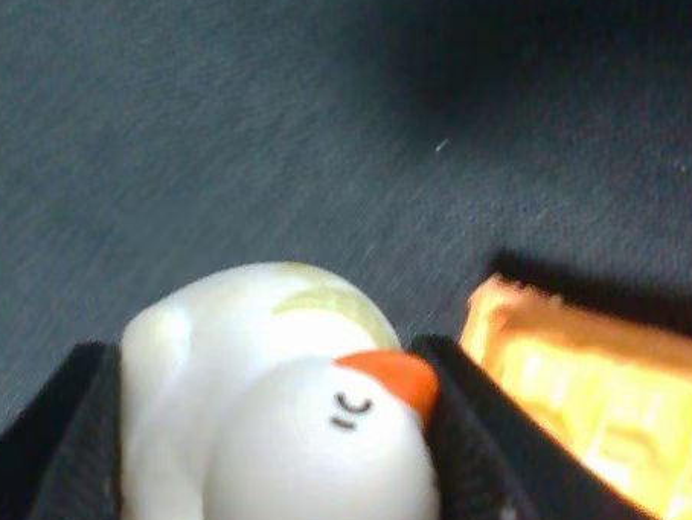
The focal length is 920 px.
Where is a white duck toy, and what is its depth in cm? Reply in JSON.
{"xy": [276, 403], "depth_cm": 10.0}
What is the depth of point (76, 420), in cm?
9.8
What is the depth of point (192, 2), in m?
0.23
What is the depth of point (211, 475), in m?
0.10
